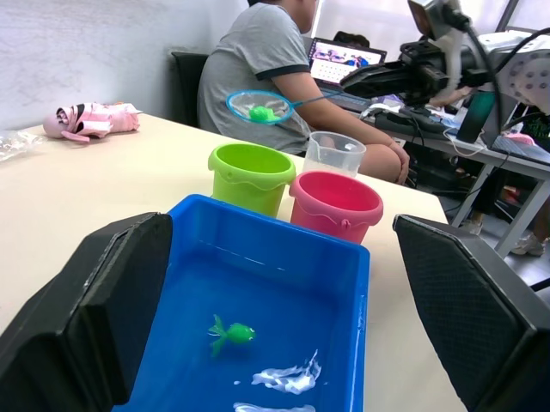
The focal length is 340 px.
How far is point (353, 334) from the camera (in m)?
0.240
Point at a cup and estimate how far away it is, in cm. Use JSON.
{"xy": [333, 154], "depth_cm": 54.5}
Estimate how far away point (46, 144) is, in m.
0.618
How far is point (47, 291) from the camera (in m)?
0.060
